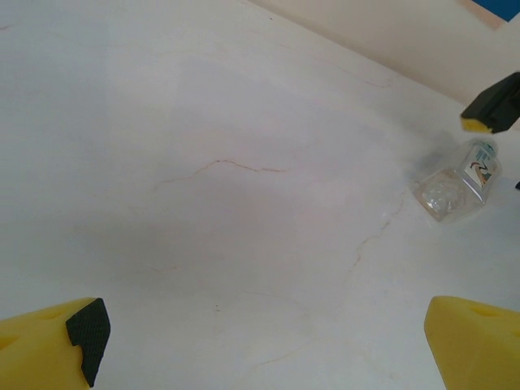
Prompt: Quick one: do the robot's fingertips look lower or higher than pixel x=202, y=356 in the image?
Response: In the image, the robot's fingertips appear higher than pixel x=202, y=356.

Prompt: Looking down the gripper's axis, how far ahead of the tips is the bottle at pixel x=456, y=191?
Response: About 24 cm, forward only.

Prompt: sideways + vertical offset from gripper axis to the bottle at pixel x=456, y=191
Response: It's 21 cm to the right and 7 cm down.

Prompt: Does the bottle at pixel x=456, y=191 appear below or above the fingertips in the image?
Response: The bottle at pixel x=456, y=191 appears above the fingertips in the image.

